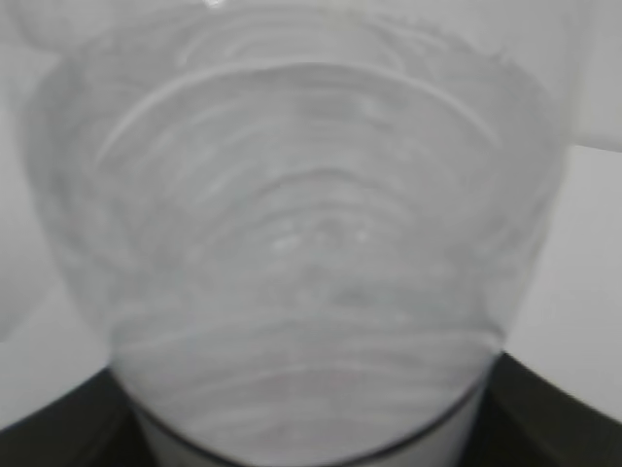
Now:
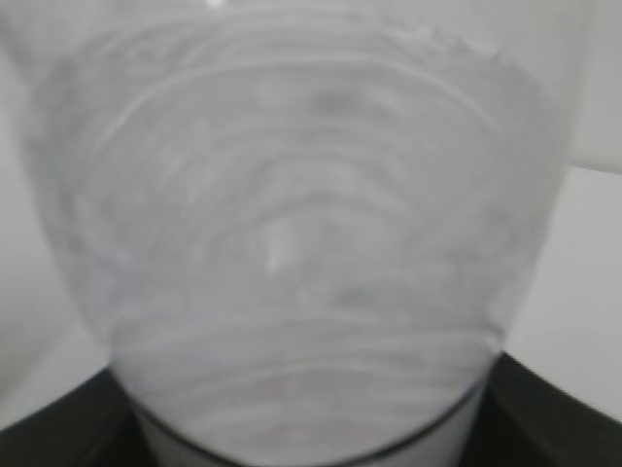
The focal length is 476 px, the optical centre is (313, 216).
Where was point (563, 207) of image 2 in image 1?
[593, 194]
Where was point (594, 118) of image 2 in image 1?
out of view
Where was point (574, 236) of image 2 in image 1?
[608, 228]
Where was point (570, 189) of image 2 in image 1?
[601, 173]
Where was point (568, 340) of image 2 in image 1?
[607, 354]
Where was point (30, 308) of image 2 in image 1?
out of view
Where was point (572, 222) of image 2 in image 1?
[605, 211]
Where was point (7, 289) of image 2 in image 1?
out of view
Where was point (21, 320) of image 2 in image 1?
out of view
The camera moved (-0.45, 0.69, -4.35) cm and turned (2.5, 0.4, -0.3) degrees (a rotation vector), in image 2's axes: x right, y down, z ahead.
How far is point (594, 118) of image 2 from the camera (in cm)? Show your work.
Match in image 1: out of view, so can't triangulate
Depth by eye ≈ 40.1 cm
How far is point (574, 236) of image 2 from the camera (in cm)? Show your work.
Match in image 1: (608, 228)
Lens distortion: small
Corrected for the turn = (608, 228) rotated by (-2.5, -0.4, 0.3) degrees = (604, 250)
Parallax in x = 604 − 574 = 30 px
Pixels from centre = 604 − 313 = 291 px
Depth = (focal length × move right − pixels from centre × move ahead) / parallax = (476 × (-0.45) − 291 × (-4.35)) / 30 = (-214.2 − (-1265.85)) / 30 = 1051.65 / 30 = 35.1 cm
